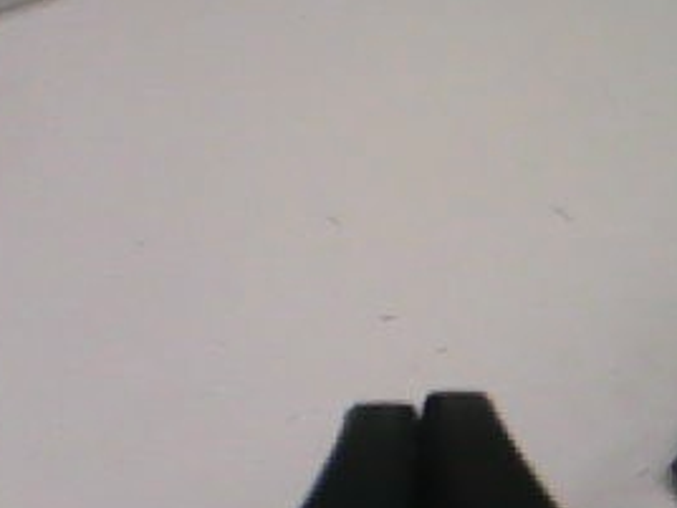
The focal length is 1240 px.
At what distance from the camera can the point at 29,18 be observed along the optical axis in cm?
60.8

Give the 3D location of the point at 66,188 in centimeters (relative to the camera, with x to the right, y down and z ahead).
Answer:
(-11.2, -2.8, 52.5)

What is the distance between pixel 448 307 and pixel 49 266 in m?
0.161

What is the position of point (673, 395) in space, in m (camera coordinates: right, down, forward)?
(0.108, 0.046, 0.397)

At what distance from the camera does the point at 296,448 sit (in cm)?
41.7

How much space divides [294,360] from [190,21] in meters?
0.210

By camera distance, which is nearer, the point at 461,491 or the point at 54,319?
the point at 461,491

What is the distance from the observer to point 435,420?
10.7 centimetres

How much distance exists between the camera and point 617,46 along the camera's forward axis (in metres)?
0.513

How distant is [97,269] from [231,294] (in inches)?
2.31

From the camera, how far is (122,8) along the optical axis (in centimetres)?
60.0

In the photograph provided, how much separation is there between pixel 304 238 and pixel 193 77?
0.391 feet

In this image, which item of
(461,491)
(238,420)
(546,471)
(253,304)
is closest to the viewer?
(461,491)

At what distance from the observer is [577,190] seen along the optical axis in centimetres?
46.5

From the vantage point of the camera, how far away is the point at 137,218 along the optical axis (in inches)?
19.96

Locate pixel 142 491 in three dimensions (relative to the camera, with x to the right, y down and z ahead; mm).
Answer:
(-63, 77, 421)

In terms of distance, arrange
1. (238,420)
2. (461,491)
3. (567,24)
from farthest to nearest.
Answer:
(567,24) > (238,420) > (461,491)

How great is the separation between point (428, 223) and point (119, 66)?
182mm

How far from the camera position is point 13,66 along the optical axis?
1.922ft

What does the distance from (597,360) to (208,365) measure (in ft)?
0.449

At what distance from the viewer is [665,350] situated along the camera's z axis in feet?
1.345

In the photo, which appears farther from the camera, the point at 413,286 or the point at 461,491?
the point at 413,286

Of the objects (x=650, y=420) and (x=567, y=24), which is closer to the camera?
(x=650, y=420)
